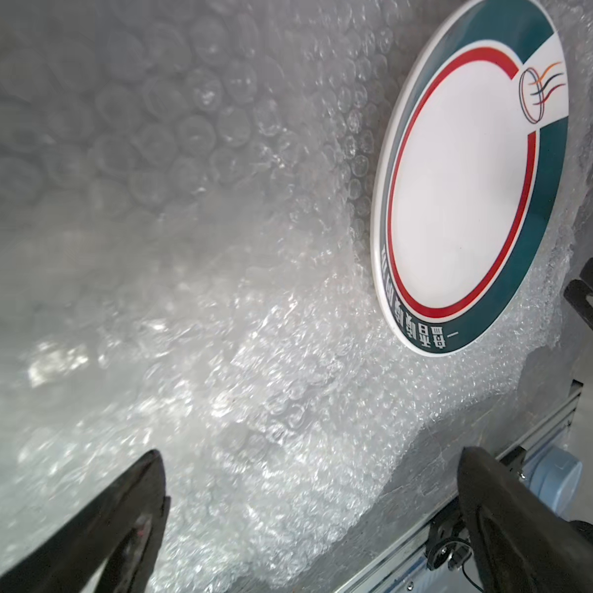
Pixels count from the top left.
Sliding the bubble wrap near (110, 165) straight sideways out of the frame, which way is the longer trip, right or left? Right.
Suppose the image is mirrored so that its top and bottom trade places. Is the plate near (476, 134) then on the left or right side? Right.
Rotating the image by a full turn, which half holds the plate near (476, 134), right or left? Right.
